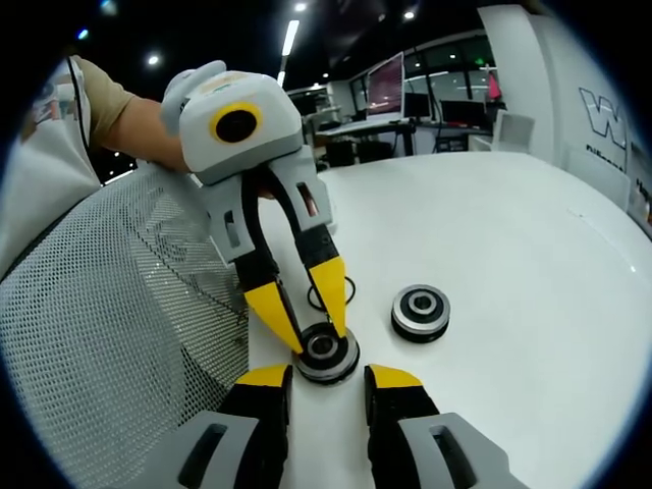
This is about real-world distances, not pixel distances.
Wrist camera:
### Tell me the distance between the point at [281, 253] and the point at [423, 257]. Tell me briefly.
Around 163 millimeters, point to point.

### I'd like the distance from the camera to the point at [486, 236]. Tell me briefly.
Roughly 207 millimeters from the viewpoint.

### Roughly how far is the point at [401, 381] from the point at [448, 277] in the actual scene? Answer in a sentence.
I'd say 130 millimeters.

